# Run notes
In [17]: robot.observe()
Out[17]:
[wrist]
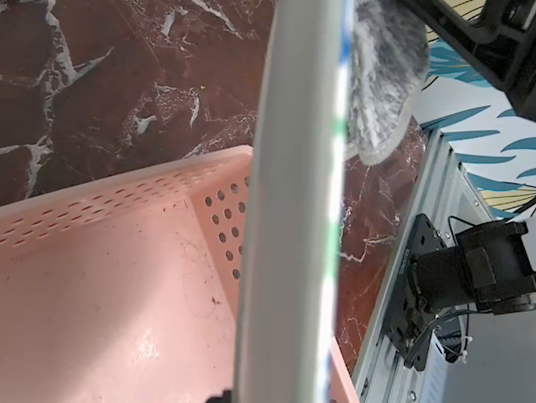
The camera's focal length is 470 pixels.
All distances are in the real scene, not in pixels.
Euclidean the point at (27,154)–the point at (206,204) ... 139 millimeters
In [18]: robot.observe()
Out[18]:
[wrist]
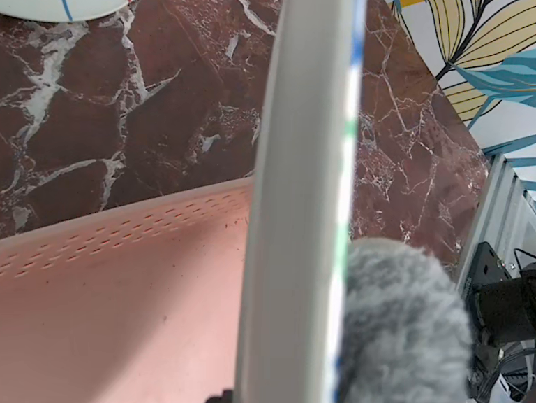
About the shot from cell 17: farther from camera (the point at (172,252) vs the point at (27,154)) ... the point at (172,252)
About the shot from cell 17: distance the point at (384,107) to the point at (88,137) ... 242 millimeters
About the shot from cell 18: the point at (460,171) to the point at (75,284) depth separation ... 398 millimeters
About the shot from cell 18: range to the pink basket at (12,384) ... 268 millimeters
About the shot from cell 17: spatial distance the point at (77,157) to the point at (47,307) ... 102 millimeters
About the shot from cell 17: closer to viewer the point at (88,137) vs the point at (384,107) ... the point at (384,107)
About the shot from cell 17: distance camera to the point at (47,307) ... 296 millimeters
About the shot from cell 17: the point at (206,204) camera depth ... 386 millimeters
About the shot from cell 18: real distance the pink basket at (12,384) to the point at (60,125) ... 156 millimeters
